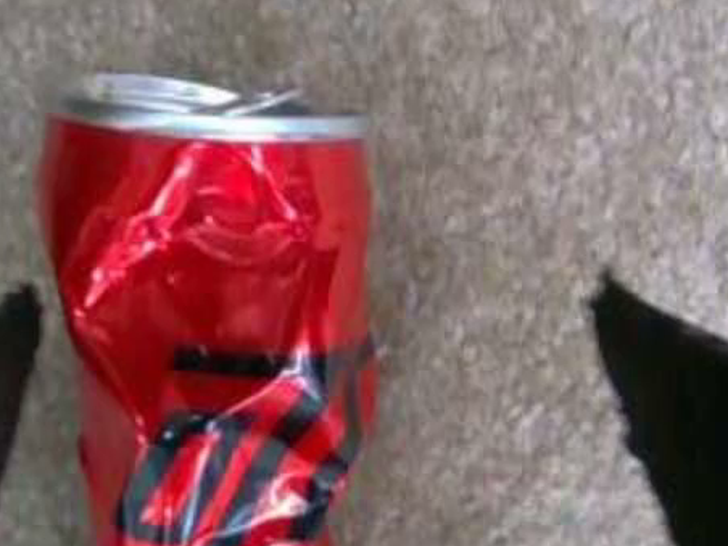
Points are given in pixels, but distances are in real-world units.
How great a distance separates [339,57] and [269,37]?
0.014 metres

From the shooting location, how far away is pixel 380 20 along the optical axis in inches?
5.97

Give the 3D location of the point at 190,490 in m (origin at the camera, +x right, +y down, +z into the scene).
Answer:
(-0.025, 0.023, 0.108)

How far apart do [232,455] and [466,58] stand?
7.5cm

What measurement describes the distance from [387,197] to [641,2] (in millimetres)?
52

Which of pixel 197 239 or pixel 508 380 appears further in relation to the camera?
pixel 508 380

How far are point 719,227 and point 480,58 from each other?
0.048 metres

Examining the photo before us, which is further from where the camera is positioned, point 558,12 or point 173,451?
point 558,12

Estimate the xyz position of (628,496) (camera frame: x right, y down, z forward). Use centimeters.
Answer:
(4.8, 3.1, 15.3)

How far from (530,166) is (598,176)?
1.2cm

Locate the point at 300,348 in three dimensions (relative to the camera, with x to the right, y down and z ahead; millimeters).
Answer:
(-9, 8, 109)

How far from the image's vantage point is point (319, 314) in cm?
11.0

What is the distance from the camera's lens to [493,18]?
0.152 m

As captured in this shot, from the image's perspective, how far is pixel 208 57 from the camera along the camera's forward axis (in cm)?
15.2

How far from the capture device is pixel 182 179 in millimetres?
102

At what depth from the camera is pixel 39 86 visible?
15.1 centimetres

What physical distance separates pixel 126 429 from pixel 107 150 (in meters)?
0.029

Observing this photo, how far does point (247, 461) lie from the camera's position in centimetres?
11.0

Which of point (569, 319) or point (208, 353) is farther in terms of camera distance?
point (569, 319)

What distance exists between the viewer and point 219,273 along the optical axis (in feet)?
0.345

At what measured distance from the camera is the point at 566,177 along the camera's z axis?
0.152 meters
